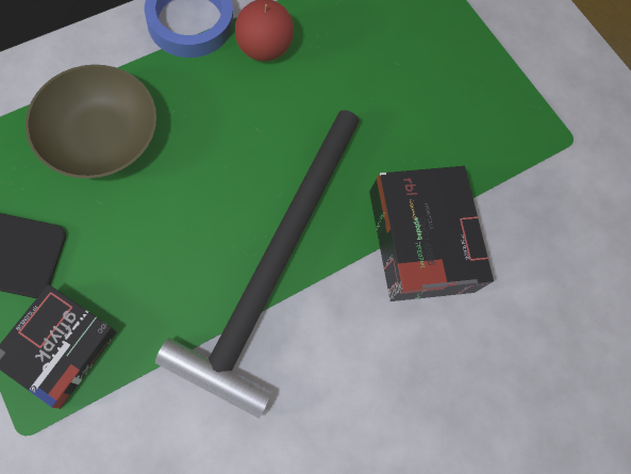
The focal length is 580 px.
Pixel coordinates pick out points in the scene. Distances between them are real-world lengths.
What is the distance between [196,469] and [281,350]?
0.134 m

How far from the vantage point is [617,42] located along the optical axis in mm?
1940

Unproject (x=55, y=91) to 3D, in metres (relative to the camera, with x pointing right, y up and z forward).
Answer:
(-0.278, 0.157, 0.602)

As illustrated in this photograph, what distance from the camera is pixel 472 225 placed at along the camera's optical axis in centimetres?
58.7

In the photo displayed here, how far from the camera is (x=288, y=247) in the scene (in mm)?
582

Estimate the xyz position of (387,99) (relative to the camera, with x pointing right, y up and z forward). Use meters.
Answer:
(0.083, 0.158, 0.680)

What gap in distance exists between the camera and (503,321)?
2.014 feet

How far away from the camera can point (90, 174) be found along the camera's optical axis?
0.580 meters

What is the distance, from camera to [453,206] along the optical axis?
1.940ft

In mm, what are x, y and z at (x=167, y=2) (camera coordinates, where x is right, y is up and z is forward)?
(-177, 281, 684)

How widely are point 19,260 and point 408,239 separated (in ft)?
1.258

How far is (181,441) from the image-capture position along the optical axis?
1.750 ft

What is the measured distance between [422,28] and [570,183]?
25.0 centimetres

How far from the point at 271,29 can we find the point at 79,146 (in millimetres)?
243

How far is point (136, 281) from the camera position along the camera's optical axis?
1.879ft

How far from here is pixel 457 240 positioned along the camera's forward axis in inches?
22.83
